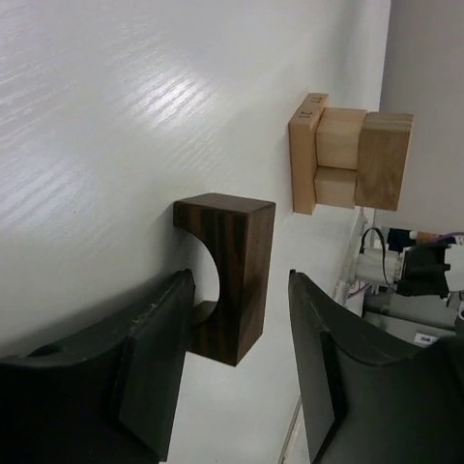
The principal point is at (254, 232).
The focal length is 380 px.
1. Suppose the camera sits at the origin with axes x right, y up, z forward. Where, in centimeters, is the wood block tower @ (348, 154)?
(6.4, 5.3, 25.5)
